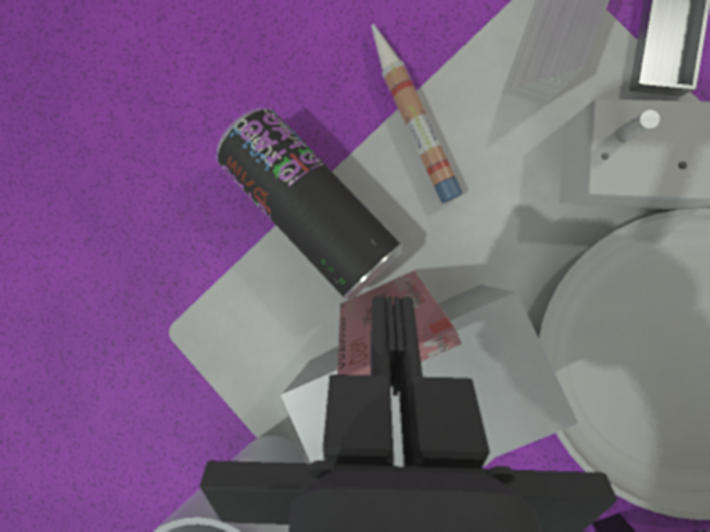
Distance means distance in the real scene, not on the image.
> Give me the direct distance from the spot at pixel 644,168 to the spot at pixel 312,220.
About 20 cm.
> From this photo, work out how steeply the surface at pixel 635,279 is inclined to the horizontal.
About 0 degrees.
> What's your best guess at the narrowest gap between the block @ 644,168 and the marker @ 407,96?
About 7 cm.
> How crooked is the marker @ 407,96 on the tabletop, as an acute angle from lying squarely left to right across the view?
About 66 degrees.
